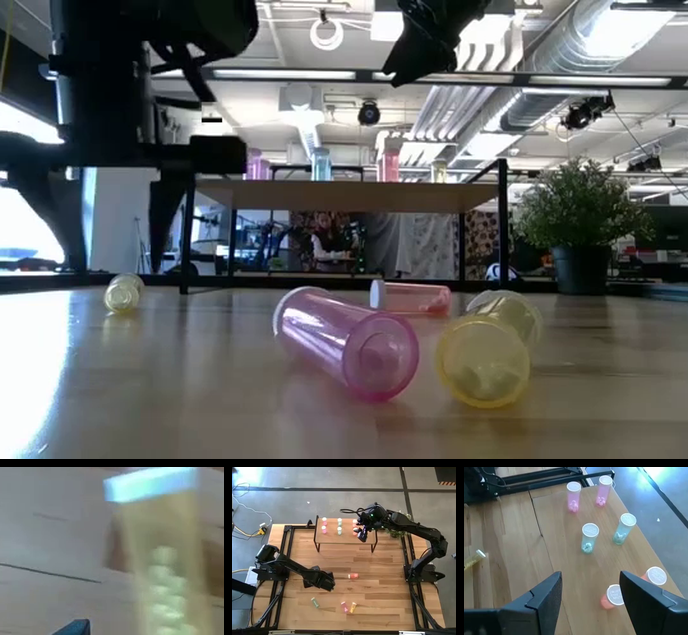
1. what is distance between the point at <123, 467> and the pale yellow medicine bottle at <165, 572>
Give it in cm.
around 3.9 centimetres
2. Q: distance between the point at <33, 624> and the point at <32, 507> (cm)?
around 4.2 centimetres
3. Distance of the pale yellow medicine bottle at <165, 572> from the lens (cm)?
around 12.7 centimetres
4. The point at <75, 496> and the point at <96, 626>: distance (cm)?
around 4.7 centimetres
